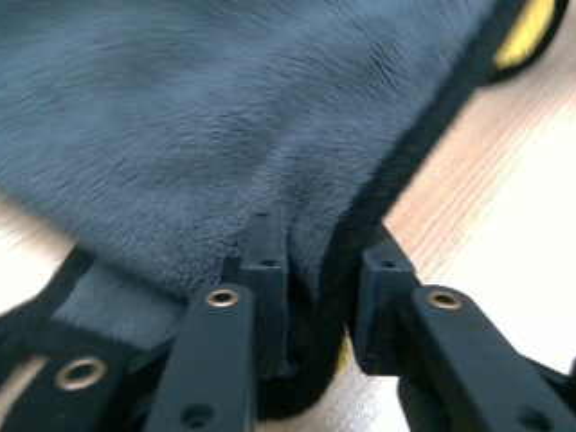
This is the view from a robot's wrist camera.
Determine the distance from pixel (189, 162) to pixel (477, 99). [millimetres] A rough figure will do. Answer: 145 mm
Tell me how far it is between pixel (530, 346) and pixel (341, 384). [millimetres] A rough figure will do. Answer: 61 mm
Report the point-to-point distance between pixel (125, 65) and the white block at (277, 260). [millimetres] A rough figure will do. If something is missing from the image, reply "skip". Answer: skip
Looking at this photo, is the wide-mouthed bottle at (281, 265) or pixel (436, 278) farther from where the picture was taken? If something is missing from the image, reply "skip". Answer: skip
